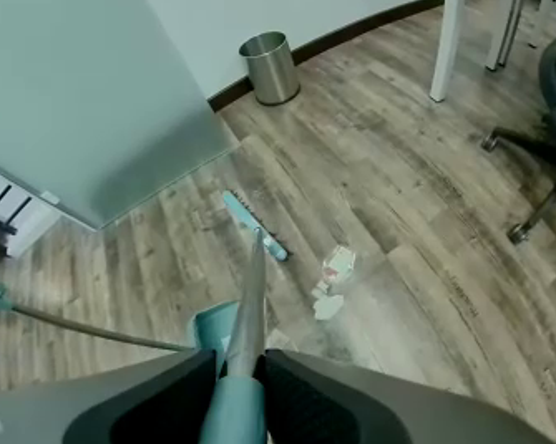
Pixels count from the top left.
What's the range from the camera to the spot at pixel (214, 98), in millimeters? ~1266 millimeters.
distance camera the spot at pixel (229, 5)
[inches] ~37.0 inches.
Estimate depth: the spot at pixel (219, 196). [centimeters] ~105.8 centimeters.
